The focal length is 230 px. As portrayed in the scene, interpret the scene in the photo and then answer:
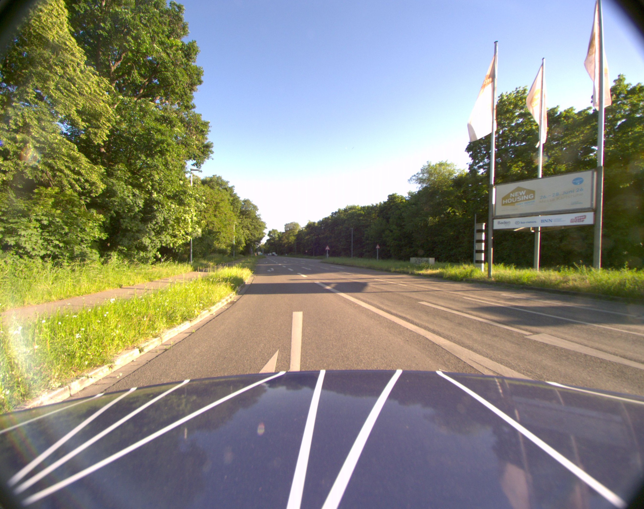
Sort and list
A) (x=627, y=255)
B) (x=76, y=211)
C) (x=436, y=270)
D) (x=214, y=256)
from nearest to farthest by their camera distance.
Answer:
1. (x=76, y=211)
2. (x=436, y=270)
3. (x=627, y=255)
4. (x=214, y=256)

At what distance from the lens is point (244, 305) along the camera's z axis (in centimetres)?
753

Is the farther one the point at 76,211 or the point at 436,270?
the point at 436,270

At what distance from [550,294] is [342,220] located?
65.1 metres

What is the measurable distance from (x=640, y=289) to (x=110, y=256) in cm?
2127

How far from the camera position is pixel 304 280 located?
13.8 meters

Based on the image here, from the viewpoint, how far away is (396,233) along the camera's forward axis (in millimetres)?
42724

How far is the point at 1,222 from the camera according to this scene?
849 cm

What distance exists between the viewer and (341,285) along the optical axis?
1144cm

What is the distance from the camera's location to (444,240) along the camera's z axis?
33.7 m

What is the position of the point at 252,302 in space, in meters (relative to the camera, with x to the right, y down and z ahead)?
(-2.54, 1.63, 8.08)

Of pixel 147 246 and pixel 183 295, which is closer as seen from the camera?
pixel 183 295

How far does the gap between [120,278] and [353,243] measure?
54.7m

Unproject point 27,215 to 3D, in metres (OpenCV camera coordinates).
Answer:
(-11.16, -1.55, 8.53)

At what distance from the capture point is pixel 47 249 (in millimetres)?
8861

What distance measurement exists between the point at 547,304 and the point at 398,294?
4.35 meters

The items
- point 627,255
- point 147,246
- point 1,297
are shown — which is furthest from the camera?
point 627,255

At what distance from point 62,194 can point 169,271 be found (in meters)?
6.62

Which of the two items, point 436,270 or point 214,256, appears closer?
point 436,270

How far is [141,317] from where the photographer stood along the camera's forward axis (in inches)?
202

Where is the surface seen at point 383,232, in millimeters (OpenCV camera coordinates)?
(12631, -5068, 47305)

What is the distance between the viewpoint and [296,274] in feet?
57.2

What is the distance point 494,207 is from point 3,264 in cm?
1817
